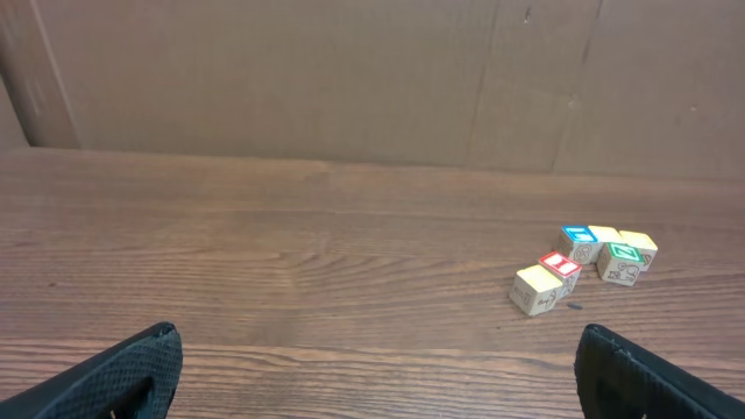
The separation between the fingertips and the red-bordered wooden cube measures 0.312 meters.
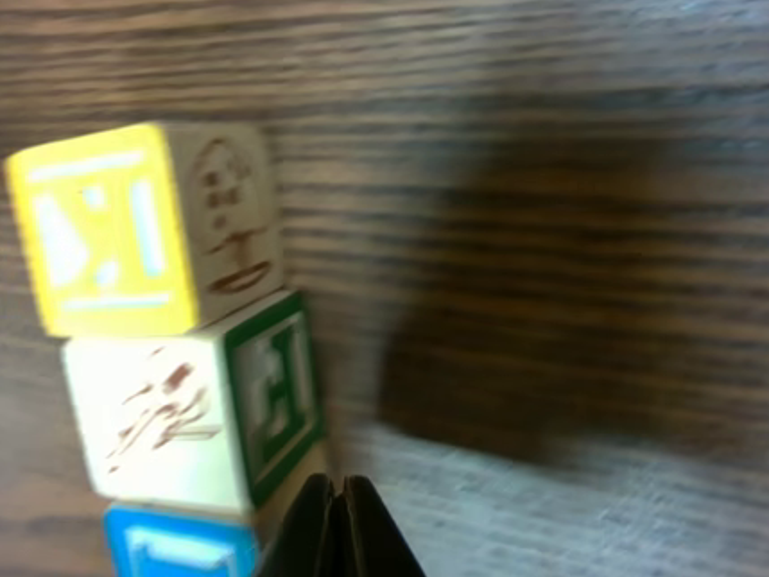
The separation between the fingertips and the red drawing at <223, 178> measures 0.056 meters.
